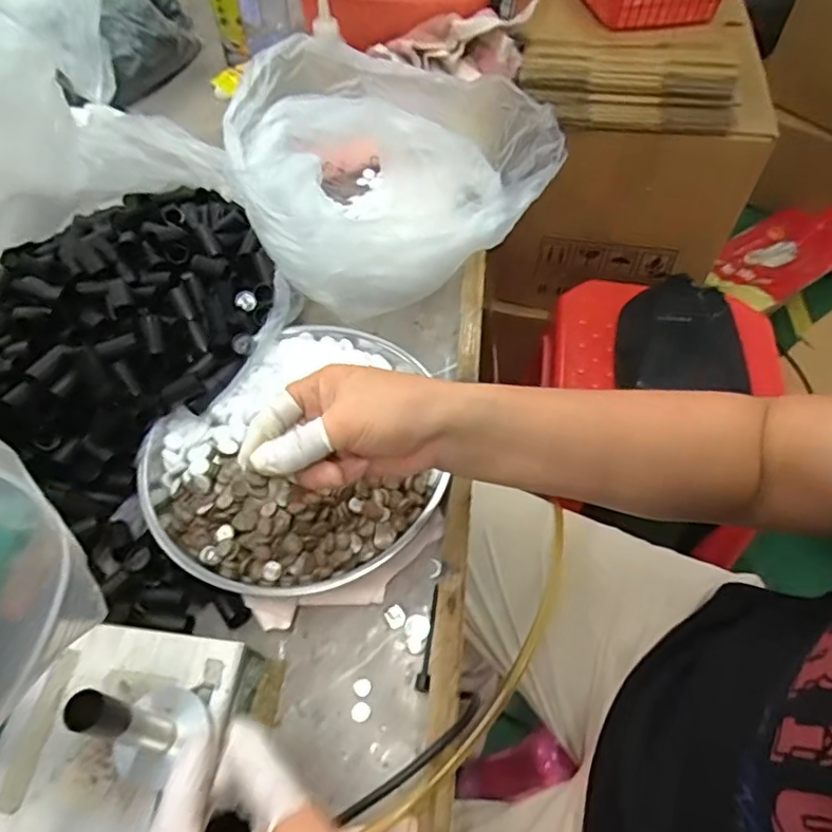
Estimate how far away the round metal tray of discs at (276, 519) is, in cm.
44.9
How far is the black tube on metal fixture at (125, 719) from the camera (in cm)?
28.6
